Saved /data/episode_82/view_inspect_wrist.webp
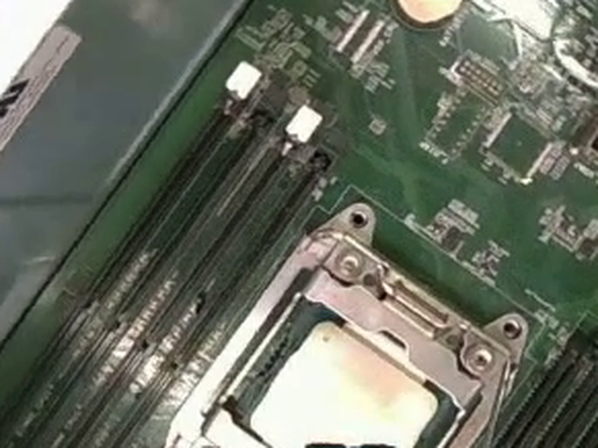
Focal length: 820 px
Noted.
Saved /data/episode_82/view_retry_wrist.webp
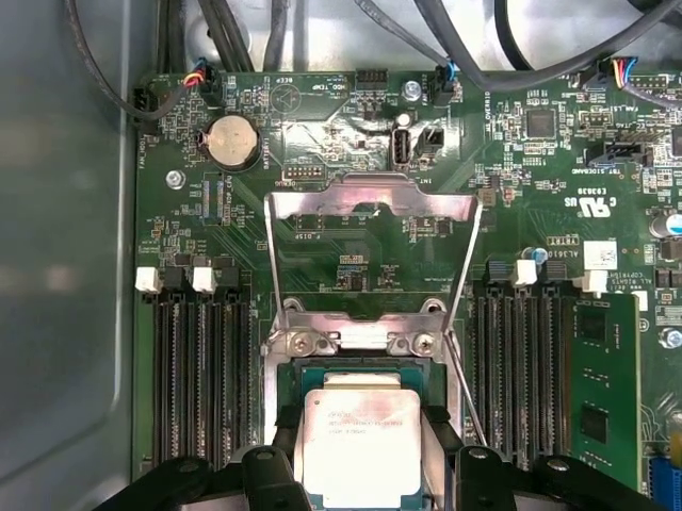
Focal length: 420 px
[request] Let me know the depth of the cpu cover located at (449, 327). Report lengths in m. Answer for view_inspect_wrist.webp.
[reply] That's 0.238 m.
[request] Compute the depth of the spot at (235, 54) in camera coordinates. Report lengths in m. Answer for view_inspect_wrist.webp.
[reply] It's roughly 0.237 m from the lens.
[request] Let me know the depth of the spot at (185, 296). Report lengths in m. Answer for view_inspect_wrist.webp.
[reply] The spot at (185, 296) sits about 0.240 m away.
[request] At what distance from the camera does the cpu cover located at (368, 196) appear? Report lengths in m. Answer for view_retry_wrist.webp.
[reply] About 0.165 m from the camera.
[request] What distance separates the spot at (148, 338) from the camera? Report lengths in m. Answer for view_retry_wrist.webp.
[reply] Close to 0.164 m.
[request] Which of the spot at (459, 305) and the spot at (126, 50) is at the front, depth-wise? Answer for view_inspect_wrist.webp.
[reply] It looks like the spot at (126, 50) is nearer.
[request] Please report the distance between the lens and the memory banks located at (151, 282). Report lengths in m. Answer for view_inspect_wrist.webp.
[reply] Its depth is about 0.239 m.
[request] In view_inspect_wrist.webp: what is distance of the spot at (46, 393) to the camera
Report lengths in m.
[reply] Approximately 0.241 m.
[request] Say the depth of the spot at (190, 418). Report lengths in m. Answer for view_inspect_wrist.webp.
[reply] Somewhere near 0.242 m.
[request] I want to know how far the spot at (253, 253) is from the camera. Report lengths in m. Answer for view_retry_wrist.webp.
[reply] The camera is 0.167 m from the spot at (253, 253).
